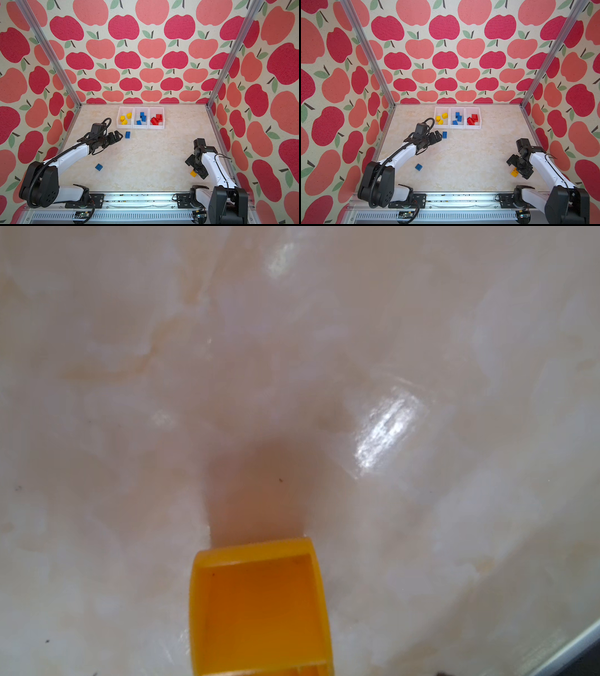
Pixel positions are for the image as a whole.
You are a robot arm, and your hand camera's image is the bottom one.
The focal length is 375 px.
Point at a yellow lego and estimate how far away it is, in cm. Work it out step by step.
Position in the image: (262, 657)
Edge pixels: (193, 668), (331, 648)
Apparent size = √((331 - 193)² + (668 - 648)²) = 139 px
Physical size ≈ 3.1 cm
Depth = focal length · physical size / apparent size = 375 · 3.1 / 139 = 8.4 cm
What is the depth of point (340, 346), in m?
0.102
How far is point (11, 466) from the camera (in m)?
0.109
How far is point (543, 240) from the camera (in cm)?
9.6
